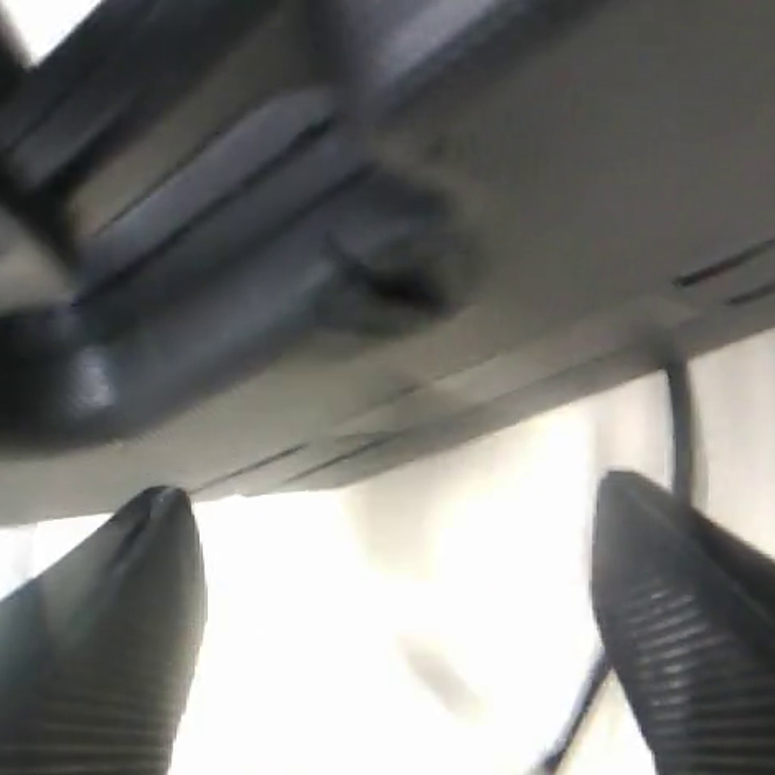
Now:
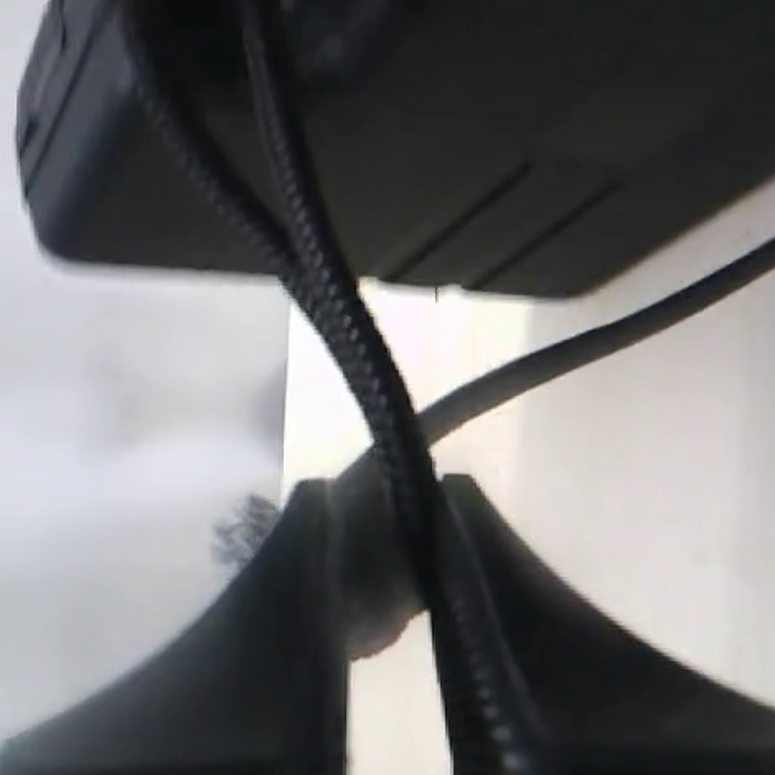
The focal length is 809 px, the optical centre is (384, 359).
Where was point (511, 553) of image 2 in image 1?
on the gripper
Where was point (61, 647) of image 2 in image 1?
out of view
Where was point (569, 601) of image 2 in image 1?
on the gripper
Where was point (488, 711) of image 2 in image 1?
on the gripper
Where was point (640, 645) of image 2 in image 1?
on the gripper
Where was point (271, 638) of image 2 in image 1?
on the gripper
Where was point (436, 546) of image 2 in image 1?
on the gripper
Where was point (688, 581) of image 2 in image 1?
out of view
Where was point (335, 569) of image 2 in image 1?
on the gripper
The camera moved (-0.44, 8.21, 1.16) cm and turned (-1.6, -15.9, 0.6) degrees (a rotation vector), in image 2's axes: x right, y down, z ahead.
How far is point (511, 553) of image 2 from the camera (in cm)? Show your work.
In image 1: it moves with the camera, so can't triangulate
Depth by eye ≈ 9.1 cm
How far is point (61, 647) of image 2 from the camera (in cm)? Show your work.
In image 1: out of view, so can't triangulate
Depth by eye ≈ 43.4 cm
